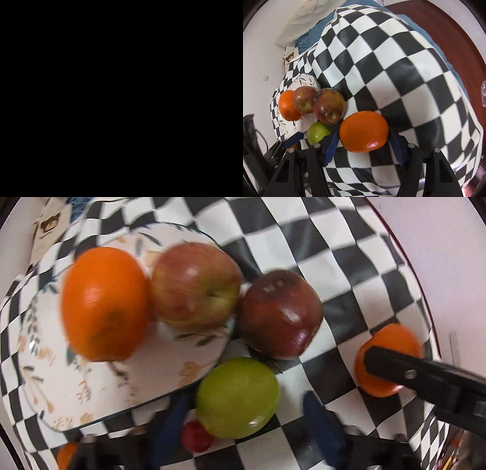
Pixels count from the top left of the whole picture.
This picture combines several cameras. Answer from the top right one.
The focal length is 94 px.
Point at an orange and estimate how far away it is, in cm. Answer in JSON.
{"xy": [363, 131], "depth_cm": 9.4}
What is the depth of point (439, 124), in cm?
8.7
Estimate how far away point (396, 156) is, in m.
0.074
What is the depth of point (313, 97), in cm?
16.8
